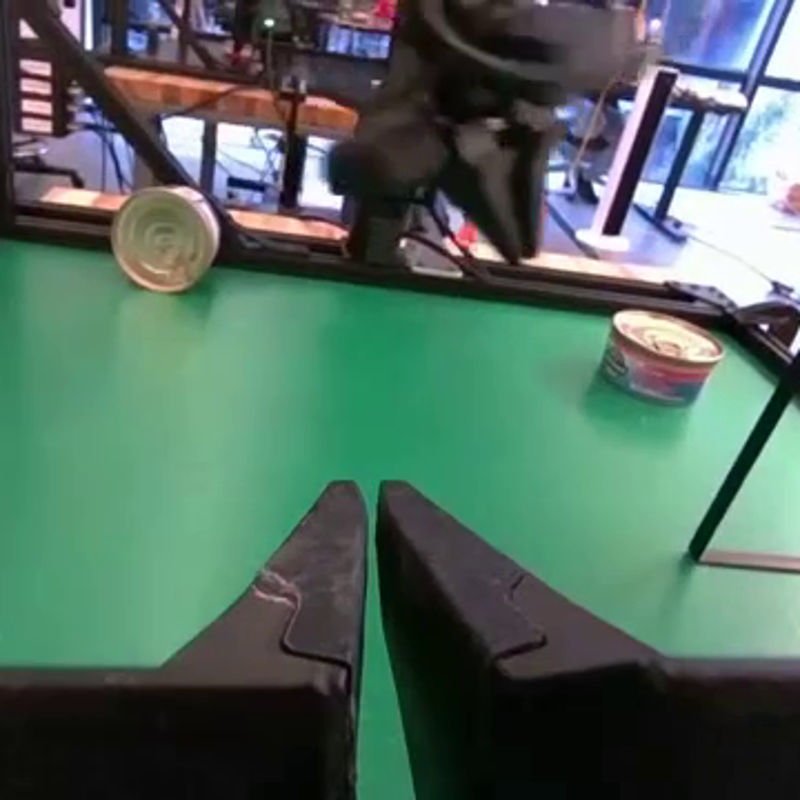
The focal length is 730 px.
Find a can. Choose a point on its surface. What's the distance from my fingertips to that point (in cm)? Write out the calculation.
Where the fingertips would meet: at (382, 518), depth ≈ 10.9 cm
Can: at (167, 221), depth ≈ 60.4 cm
Ahead = object depth - fingertip depth = 60.4 - 10.9 = 49.5 cm
Right of the fingertips ≈ -13.0 cm
Down from the fingertips ≈ -16.3 cm
Total distance = √(ahead² + right² + down²) = √(49.5² + (-13.0)² + (-16.3)²) = 53.7 cm
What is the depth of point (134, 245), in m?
0.610
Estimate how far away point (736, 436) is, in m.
0.535
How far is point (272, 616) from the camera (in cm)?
6.6
